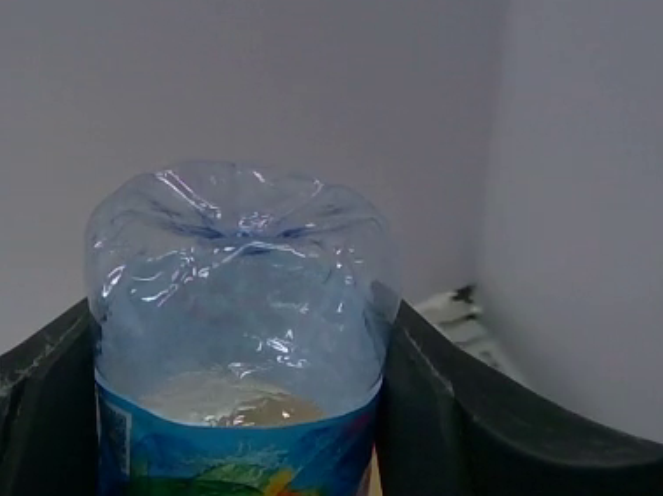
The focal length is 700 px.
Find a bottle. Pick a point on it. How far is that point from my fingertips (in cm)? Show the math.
Where the fingertips would meet: pixel (242, 306), depth: about 14.9 cm
Bottle: pixel (246, 300), depth: about 12.6 cm
Ahead = object depth - fingertip depth = 12.6 - 14.9 = -2.3 cm
Right of the fingertips: about 0.2 cm
Down from the fingertips: about -0.4 cm
Total distance = sqrt(ahead^2 + right^2 + down^2) = sqrt((-2.3)^2 + 0.2^2 + (-0.4)^2) = 2.3 cm
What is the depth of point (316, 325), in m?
0.13
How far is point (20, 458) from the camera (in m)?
0.09
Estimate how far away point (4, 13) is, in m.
0.40
